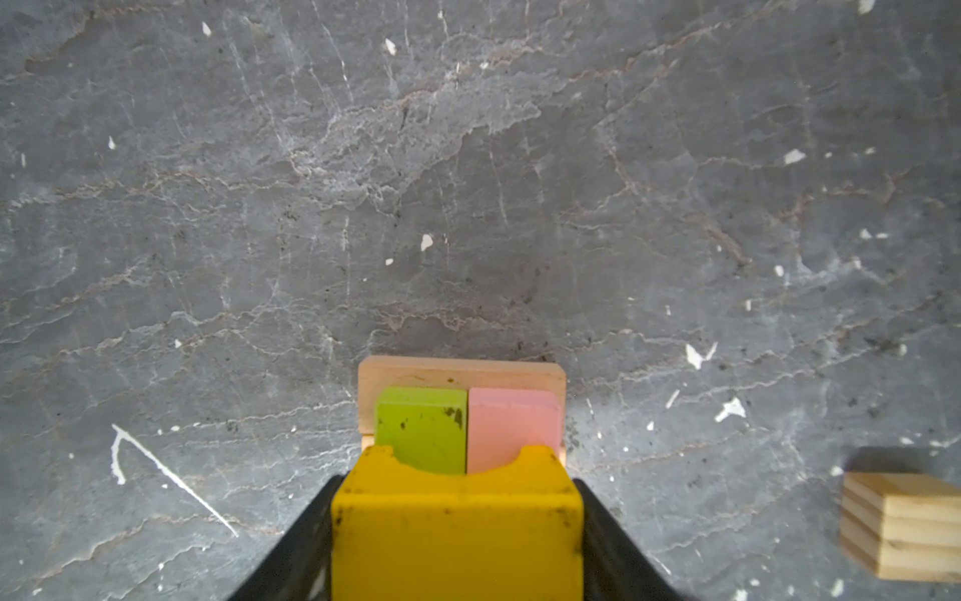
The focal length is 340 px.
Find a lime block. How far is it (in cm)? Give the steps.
Position in the image: (421, 434)
Endpoints: (375, 429), (466, 431)
Size in the image = √((466 - 375)² + (431 - 429)²) = 91 px
Actual size ≈ 2.9 cm
Depth = focal length · actual size / size in the image = 340 · 2.9 / 91 = 10.8 cm
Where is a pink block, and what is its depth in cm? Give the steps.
Position in the image: (512, 426)
Endpoints: (468, 430), (562, 433)
Size in the image = √((562 - 468)² + (433 - 430)²) = 94 px
Actual size ≈ 3.0 cm
Depth = focal length · actual size / size in the image = 340 · 3.0 / 94 = 10.9 cm
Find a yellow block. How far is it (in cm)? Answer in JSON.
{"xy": [457, 525], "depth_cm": 7.5}
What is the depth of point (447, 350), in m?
0.134
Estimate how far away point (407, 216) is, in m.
0.131
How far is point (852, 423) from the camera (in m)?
0.127
